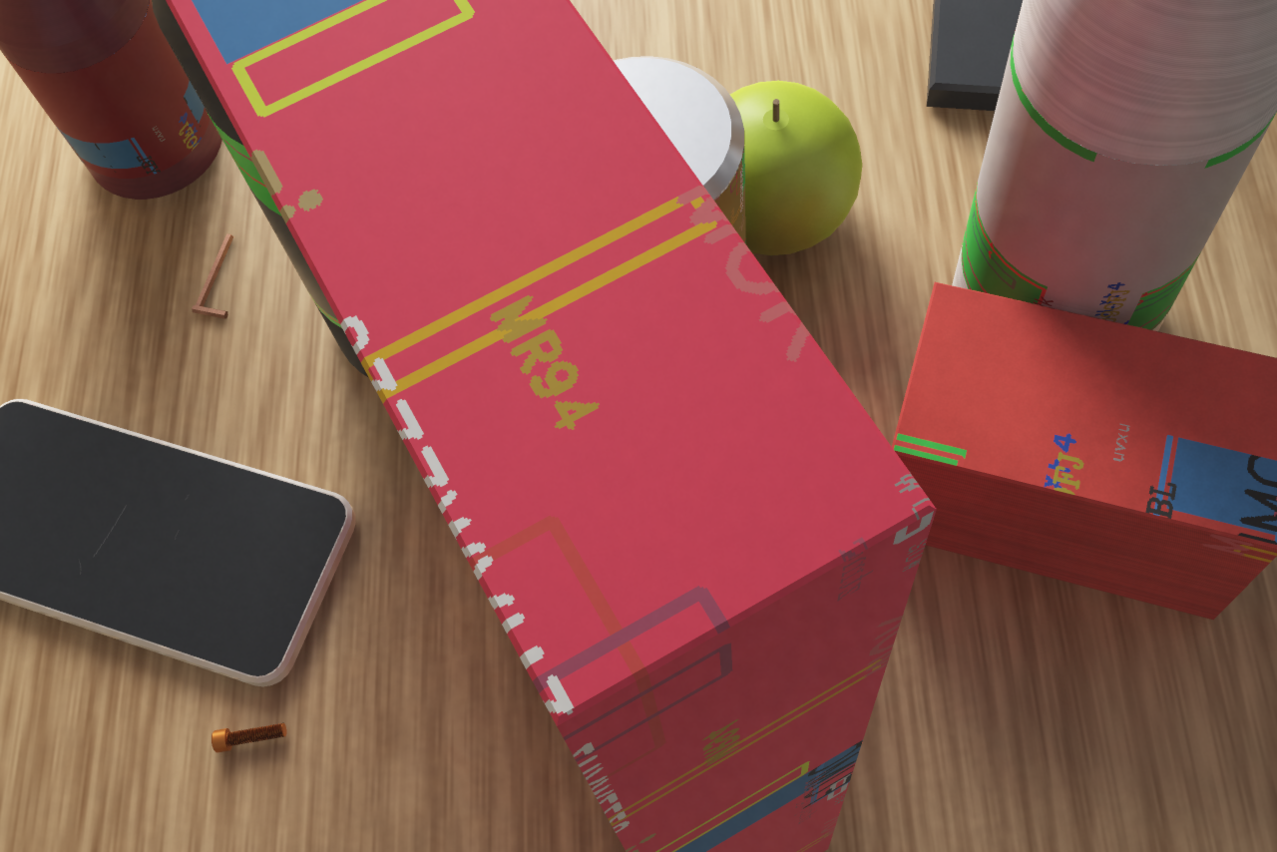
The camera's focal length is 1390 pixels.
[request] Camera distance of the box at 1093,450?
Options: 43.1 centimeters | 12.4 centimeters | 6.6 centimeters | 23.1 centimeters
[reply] 43.1 centimeters
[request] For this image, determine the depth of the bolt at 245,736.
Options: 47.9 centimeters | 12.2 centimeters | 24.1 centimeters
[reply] 47.9 centimeters
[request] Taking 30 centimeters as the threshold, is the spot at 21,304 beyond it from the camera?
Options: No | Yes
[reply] Yes
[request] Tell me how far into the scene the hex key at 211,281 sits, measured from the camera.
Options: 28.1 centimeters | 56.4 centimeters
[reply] 56.4 centimeters
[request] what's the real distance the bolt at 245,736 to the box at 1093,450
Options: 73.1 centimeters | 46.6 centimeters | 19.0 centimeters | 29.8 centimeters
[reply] 29.8 centimeters
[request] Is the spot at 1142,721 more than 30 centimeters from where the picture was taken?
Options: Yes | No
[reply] Yes
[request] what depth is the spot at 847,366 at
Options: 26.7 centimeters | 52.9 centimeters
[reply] 52.9 centimeters
